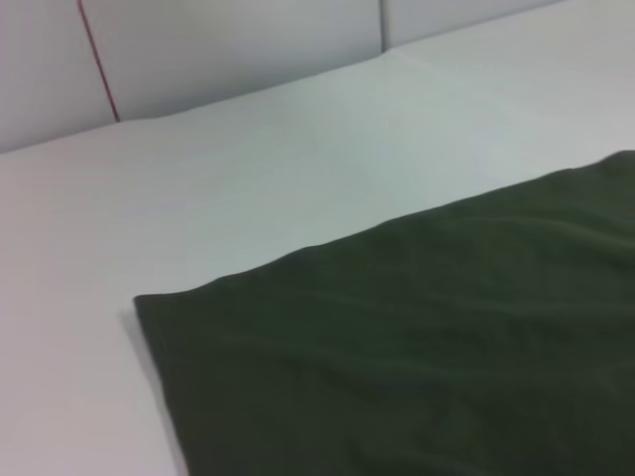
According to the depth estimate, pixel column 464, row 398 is 13 in from the camera.
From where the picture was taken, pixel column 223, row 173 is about 24 in away.
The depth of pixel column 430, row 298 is 16 in.
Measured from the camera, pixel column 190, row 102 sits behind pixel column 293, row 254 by 13 in.
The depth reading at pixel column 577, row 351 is 14 in.
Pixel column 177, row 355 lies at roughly 15 in from the camera.
